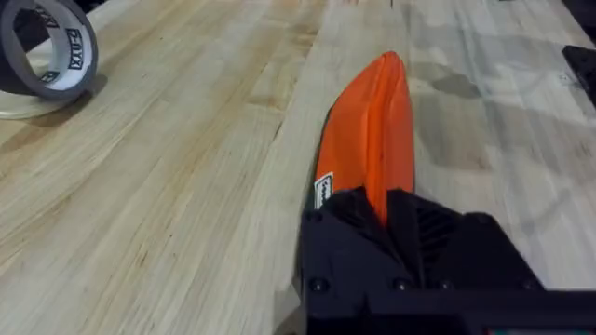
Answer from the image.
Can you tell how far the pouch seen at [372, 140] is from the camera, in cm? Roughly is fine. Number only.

21

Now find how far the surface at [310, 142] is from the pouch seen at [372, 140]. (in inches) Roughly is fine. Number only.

5

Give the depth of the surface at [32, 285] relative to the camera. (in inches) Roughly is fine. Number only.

9

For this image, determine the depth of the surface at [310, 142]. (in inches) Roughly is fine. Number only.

14

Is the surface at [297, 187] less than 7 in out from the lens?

No.

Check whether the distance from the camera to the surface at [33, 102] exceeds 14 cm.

Yes.

